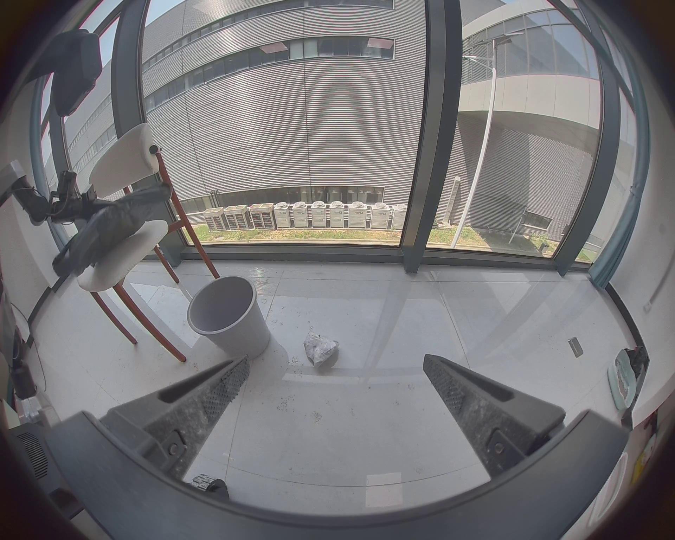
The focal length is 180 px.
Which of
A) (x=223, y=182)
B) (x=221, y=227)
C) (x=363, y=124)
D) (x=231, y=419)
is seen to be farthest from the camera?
(x=221, y=227)

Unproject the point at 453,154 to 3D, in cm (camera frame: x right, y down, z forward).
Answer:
(54.3, -53.4, 66.7)

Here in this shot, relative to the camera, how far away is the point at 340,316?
0.735m

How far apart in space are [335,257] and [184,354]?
2.769 ft

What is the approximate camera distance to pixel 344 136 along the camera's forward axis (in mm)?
676

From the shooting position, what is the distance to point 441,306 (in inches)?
29.74

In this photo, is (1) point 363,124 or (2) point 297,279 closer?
(1) point 363,124

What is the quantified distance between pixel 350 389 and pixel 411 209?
2.674 feet

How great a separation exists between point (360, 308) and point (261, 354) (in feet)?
1.430

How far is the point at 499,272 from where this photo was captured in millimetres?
916

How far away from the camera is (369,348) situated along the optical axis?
62.7 centimetres

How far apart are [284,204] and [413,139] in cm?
68.9

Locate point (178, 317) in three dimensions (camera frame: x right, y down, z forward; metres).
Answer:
(-0.769, 0.229, 0.697)

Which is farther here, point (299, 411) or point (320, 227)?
point (320, 227)

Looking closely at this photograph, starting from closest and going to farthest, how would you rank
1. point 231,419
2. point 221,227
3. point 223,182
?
point 231,419
point 223,182
point 221,227

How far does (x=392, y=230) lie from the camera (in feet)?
3.117

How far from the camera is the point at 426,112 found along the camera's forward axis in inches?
21.55

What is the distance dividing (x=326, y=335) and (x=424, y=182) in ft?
2.404

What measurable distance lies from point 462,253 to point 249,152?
1280 millimetres

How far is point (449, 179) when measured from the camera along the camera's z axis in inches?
29.36

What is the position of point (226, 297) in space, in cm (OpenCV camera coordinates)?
(-40.0, 9.9, 59.9)

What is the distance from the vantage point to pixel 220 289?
575 millimetres
